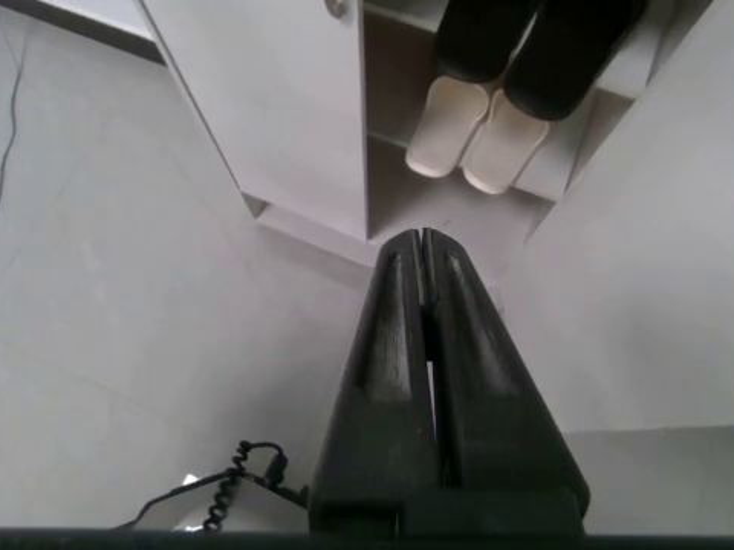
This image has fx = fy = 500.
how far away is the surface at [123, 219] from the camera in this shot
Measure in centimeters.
110.6 cm
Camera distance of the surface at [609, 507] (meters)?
0.864 m
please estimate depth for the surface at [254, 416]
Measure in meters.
0.965 m
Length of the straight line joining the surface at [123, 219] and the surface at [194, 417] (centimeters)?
46.2 cm
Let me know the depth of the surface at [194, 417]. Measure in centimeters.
97.6 cm
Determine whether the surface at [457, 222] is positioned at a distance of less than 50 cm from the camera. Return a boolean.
false
